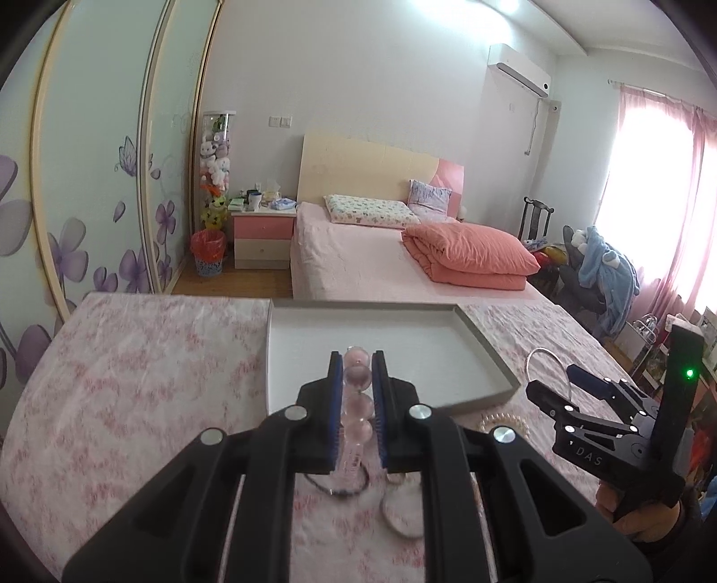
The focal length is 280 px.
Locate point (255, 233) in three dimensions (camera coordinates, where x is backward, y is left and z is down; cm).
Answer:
(-182.7, 72.4, -41.6)

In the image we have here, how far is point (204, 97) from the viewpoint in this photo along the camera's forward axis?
57.39 inches

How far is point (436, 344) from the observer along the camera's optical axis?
0.421 meters

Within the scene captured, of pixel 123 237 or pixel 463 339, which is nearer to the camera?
pixel 463 339

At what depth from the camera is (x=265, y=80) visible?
1534mm

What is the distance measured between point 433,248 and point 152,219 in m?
1.563

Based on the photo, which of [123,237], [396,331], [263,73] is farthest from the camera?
[263,73]

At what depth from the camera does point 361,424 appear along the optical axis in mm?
113

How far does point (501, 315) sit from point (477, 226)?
43.64 inches

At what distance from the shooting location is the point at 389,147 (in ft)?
6.658

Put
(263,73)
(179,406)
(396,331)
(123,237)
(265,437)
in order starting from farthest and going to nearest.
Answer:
(263,73), (123,237), (396,331), (179,406), (265,437)

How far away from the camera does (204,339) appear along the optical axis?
337 millimetres

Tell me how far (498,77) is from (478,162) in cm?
102.0

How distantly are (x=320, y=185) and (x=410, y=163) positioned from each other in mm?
791

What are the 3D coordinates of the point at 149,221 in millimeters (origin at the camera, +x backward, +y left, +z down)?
(-1123, 1113, -381)

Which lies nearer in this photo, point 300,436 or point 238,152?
point 300,436

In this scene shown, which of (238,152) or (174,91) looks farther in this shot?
(238,152)

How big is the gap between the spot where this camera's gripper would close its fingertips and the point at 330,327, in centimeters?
28.5

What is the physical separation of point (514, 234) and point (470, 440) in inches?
133.25

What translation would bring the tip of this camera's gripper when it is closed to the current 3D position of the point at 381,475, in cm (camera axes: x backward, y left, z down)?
(-9.6, -2.4, 14.5)

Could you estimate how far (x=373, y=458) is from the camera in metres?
0.244

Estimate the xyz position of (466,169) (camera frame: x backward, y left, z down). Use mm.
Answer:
(-2348, -1065, -1198)

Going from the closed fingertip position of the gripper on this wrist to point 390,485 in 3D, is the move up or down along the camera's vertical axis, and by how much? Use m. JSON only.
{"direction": "down", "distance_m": 0.151}

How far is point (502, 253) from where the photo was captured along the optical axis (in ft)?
4.286

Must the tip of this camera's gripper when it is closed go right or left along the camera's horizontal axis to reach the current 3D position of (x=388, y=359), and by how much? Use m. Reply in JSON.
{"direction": "right", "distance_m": 0.043}

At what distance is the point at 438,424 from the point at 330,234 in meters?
1.600

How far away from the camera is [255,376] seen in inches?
12.07
